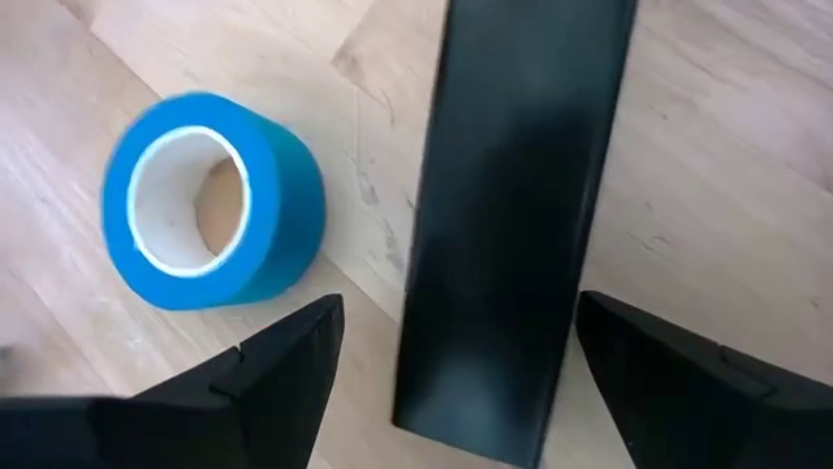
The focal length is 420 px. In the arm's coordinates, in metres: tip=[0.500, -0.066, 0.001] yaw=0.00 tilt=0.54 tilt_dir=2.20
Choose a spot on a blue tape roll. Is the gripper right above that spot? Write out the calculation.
Blue tape roll: at (208, 196)
Going straight down, the gripper lands at: (458, 310)
Error right in the picture ≈ -0.080 m
Error up in the picture ≈ 0.033 m
Picture right, in the arm's axes = (cos(yaw), sin(yaw)) = (cos(0.00), sin(0.00)) = (1.000, 0.000)
Picture up, in the arm's axes = (-sin(yaw), cos(yaw)) = (0.000, 1.000)
Move = error right * picture right + error up * picture up = -0.080 * (1.000, 0.000) + 0.033 * (0.000, 1.000) = (-0.080, 0.033) m
Goal = tip + move = (0.500, -0.066) + (-0.080, 0.033) = (0.420, -0.033) m
Length of the move = sqrt((-0.080)^2 + 0.033^2) = 0.087 m
Lined up (within 0.02 m)? 0.087 >= 0.02, so no
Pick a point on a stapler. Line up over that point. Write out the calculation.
Stapler: at (513, 223)
Going straight down, the gripper lands at: (458, 310)
Error right in the picture ≈ 0.016 m
Error up in the picture ≈ 0.020 m
Picture right, in the arm's axes = (cos(yaw), sin(yaw)) = (cos(0.00), sin(0.00)) = (1.000, 0.000)
Picture up, in the arm's axes = (-sin(yaw), cos(yaw)) = (0.000, 1.000)
Move = error right * picture right + error up * picture up = 0.016 * (1.000, 0.000) + 0.020 * (0.000, 1.000) = (0.016, 0.020) m
Goal = tip + move = (0.500, -0.066) + (0.016, 0.020) = (0.516, -0.046) m
Length of the move = sqrt(0.016^2 + 0.020^2) = 0.026 m
Lined up to begin with (within 0.02 m)? 0.026 >= 0.02, so no
